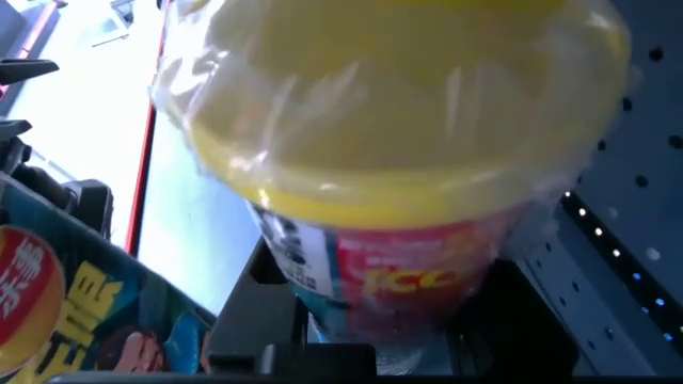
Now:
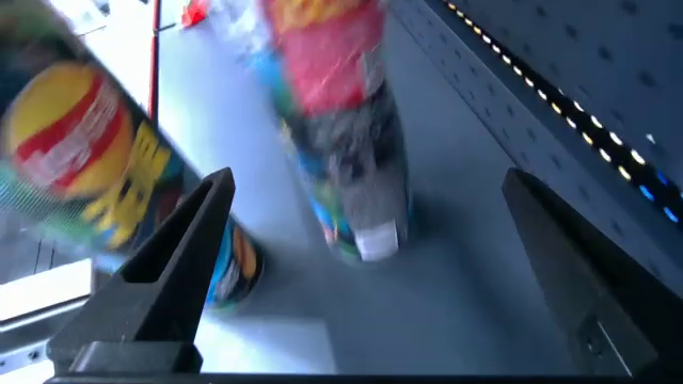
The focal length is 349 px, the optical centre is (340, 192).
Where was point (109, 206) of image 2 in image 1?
[24, 383]
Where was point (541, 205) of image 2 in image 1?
on the gripper
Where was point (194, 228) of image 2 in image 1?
on the gripper
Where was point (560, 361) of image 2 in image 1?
out of view
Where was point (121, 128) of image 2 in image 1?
[48, 284]
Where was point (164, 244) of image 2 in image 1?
on the gripper
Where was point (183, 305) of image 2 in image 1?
on the gripper
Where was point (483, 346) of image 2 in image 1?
out of view
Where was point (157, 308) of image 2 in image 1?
on the gripper
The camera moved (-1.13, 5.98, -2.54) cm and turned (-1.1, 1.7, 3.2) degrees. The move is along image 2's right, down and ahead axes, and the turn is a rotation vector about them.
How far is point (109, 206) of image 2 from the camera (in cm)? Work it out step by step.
Match in image 1: (24, 383)
Lens distortion: small
Corrected for the turn = (24, 383) rotated by (1.1, -1.7, -3.2) degrees = (20, 397)
Disparity in y = 397 - 206 = 191 px
Pixels from centre = 397 - 192 = 205 px
Depth = (focal length × move down - pixels from centre × move ahead) / disparity = (349 × 5.98 - 205 × (-2.54)) / 191 = (2087.02 - (-520.7)) / 191 = 2607.72 / 191 = 13.7 cm
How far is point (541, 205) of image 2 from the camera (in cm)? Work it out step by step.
Match in image 1: it moves with the camera, so can't triangulate
Depth by eye ≈ 9.8 cm
